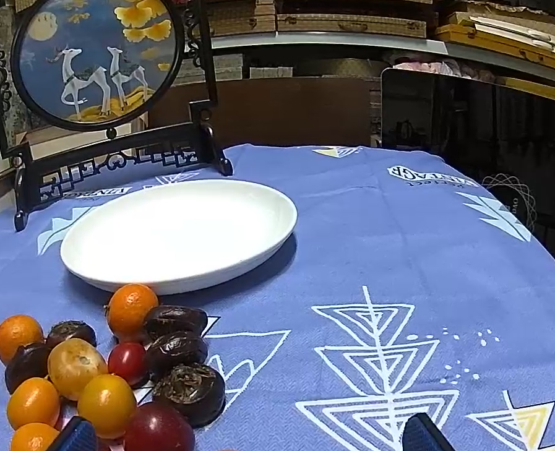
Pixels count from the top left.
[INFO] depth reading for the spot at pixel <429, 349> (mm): 250
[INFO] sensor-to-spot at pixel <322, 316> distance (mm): 293
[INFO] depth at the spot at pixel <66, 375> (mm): 197
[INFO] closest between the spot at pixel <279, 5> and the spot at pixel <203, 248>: spot at pixel <203, 248>
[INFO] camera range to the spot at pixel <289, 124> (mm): 1363
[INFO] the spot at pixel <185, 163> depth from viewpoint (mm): 717
